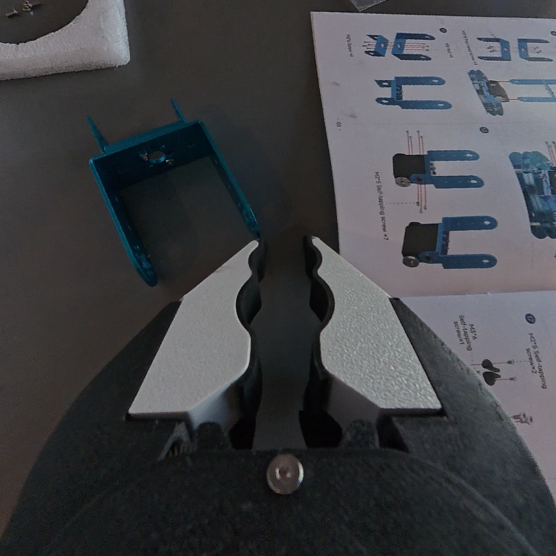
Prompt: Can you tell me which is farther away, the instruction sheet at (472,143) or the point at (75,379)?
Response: It's the instruction sheet at (472,143).

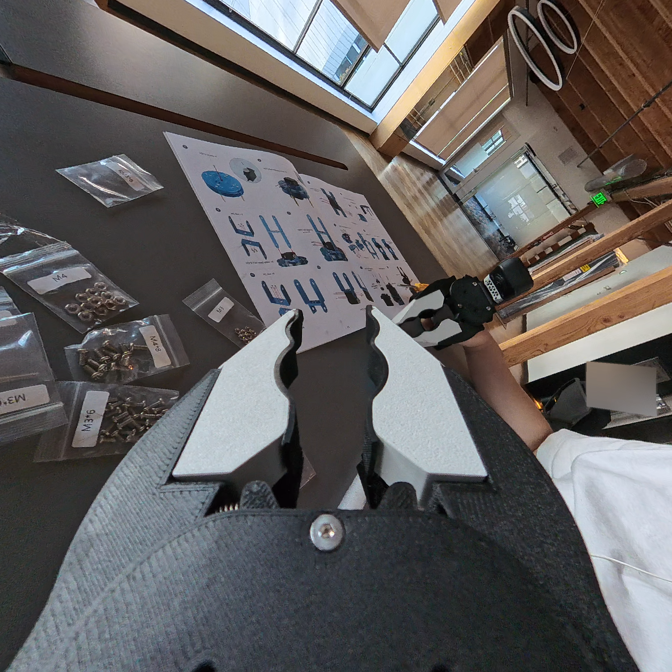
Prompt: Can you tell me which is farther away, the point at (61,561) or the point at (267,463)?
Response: It's the point at (61,561).

